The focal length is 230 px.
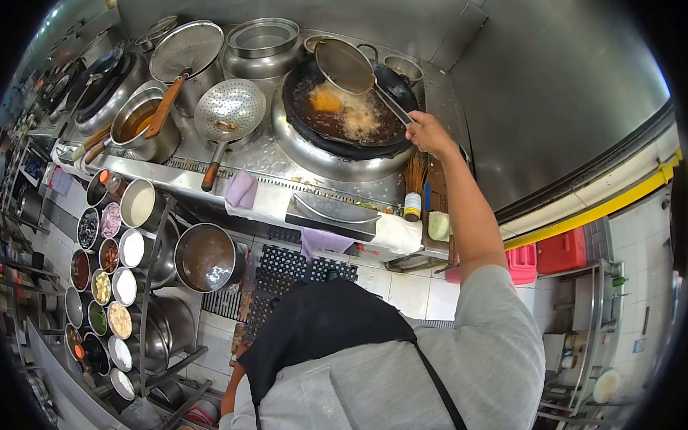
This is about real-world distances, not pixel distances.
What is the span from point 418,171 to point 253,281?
1.09m

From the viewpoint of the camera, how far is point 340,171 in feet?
2.40

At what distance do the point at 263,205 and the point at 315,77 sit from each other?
1.585ft

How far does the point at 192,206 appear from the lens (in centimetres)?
76.7

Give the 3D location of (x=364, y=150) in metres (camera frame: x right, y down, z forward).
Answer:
(0.062, -0.189, 0.661)

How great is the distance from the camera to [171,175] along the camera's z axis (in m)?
0.58

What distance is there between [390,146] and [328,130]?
0.19 metres

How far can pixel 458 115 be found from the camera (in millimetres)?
902

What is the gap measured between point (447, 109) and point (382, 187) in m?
0.54

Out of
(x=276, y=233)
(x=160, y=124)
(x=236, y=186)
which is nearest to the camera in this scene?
(x=160, y=124)

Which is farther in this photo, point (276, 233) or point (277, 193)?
point (276, 233)

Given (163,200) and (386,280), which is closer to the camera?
(163,200)

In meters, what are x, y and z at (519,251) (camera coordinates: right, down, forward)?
(0.972, 0.197, 0.990)

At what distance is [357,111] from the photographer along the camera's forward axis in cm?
68.1

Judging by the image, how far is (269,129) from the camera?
74.9 cm

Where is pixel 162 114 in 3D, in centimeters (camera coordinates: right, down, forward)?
(-42.4, -24.0, 37.6)

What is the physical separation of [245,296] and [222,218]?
477 mm

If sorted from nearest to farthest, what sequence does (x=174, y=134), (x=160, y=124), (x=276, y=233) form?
(x=160, y=124)
(x=174, y=134)
(x=276, y=233)

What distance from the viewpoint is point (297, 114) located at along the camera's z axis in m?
0.62

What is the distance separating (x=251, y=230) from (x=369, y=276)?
2.507ft

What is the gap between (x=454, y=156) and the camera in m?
0.39

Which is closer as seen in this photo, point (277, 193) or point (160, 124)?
point (160, 124)

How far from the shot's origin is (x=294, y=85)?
2.079ft
